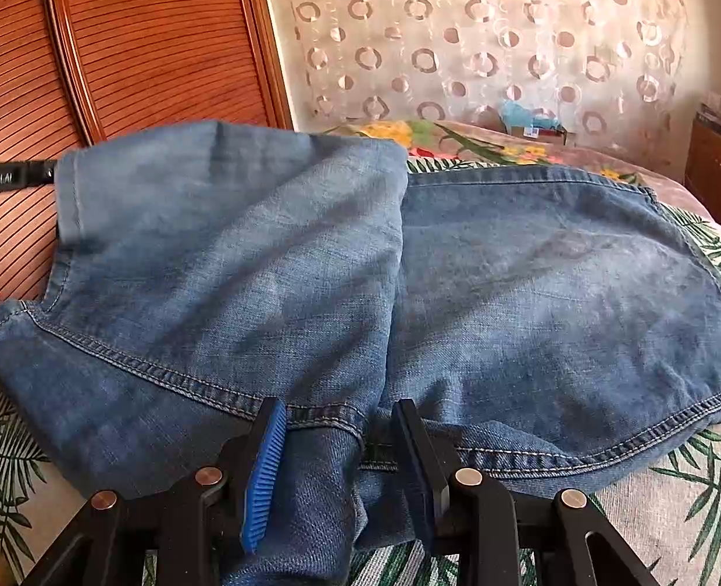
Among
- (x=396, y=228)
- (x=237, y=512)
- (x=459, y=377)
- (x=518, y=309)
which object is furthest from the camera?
(x=396, y=228)

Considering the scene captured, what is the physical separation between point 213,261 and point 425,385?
0.475 ft

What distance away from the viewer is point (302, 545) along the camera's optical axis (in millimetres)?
82

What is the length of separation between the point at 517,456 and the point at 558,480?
0.76 inches

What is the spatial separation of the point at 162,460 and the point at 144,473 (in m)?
0.011

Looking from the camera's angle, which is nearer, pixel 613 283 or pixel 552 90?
pixel 613 283

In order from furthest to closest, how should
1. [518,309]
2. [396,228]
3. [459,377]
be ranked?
[396,228], [518,309], [459,377]

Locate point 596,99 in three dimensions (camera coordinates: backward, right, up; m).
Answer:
(-1.338, 1.189, 0.989)

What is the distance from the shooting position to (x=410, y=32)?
1.515 m

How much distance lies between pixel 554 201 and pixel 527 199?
2.4 centimetres

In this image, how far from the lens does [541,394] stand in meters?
0.140

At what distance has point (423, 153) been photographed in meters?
1.113

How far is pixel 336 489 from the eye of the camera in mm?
101

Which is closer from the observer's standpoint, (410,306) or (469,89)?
(410,306)

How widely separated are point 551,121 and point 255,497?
1.962m

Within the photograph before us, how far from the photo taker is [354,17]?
5.074 ft

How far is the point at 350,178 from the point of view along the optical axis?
25.5 centimetres

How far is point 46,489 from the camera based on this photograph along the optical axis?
0.118 meters

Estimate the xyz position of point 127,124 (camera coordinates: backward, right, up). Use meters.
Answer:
(-0.668, -0.543, 0.417)

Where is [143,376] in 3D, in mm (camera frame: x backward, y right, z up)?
(-154, -108, -40)

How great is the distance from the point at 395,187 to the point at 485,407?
0.176 metres

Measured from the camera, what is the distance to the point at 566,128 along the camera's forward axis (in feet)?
4.943

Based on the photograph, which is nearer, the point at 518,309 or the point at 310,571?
the point at 310,571
